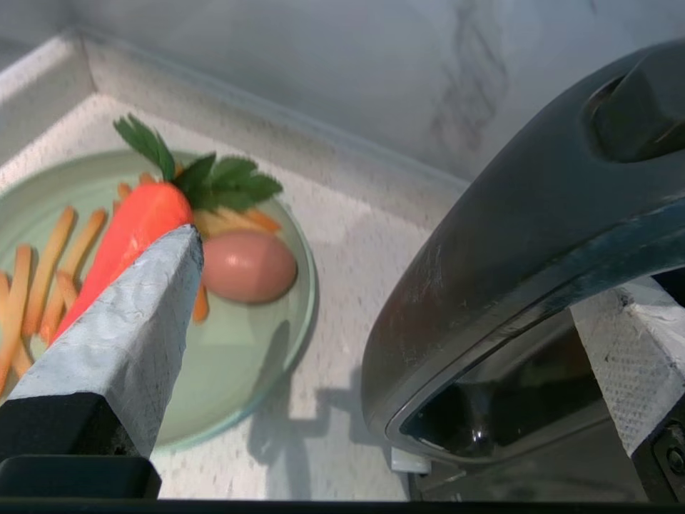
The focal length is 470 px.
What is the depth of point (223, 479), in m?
0.237
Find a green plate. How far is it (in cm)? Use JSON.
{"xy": [244, 345], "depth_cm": 27.5}
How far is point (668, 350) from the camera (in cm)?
8.2
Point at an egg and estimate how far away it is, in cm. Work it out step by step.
Location: (250, 265)
Edge pixels: (249, 302), (250, 231)
Apparent size = √((250 − 249)² + (302 − 231)²) = 71 px
Real size ≈ 4.2 cm
Distance = focal length × real size / apparent size = 470 × 4.2 / 71 = 27.8 cm
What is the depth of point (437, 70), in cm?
28.9
